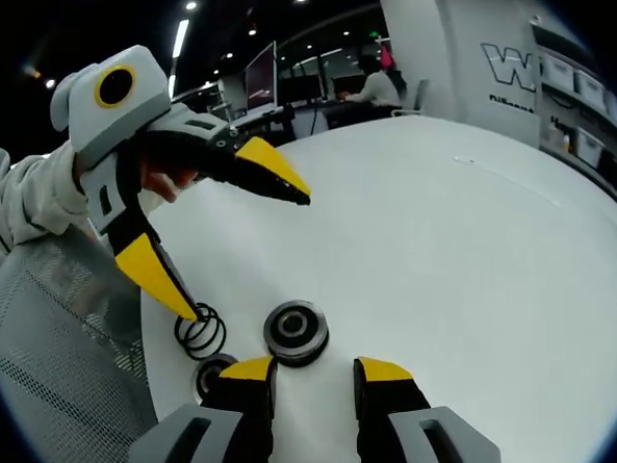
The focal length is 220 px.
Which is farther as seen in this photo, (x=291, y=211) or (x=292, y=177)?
(x=291, y=211)

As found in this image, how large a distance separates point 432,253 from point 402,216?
0.213 feet

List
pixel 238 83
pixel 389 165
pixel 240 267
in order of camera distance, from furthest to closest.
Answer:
1. pixel 238 83
2. pixel 389 165
3. pixel 240 267

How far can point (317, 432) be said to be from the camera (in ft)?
0.279

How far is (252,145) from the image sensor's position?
4.59 inches

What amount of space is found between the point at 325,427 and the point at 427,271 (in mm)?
143

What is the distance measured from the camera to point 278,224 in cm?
26.5

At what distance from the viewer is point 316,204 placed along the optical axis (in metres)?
0.286

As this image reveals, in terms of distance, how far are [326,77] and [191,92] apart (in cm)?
299.8

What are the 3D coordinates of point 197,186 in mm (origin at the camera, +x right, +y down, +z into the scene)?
(-277, -116, 492)

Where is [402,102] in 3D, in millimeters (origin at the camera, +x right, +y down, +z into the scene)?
(1015, -1466, 1991)

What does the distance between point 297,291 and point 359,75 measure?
11.482ft

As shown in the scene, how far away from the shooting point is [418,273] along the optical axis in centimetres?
16.5

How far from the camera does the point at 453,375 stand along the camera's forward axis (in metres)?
0.092

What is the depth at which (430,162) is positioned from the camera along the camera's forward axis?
1.160 feet

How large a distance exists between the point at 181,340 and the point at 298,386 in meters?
0.110

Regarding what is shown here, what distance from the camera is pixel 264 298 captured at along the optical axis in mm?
176

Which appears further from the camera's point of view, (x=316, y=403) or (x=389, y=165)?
(x=389, y=165)

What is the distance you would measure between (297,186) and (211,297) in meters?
0.141

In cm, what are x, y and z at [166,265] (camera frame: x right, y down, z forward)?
(-6.4, 1.4, 8.4)

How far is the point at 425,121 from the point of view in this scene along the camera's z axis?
74.9 centimetres

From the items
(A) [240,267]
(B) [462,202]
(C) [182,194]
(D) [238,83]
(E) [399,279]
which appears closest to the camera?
(E) [399,279]

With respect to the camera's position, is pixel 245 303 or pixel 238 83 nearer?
pixel 245 303
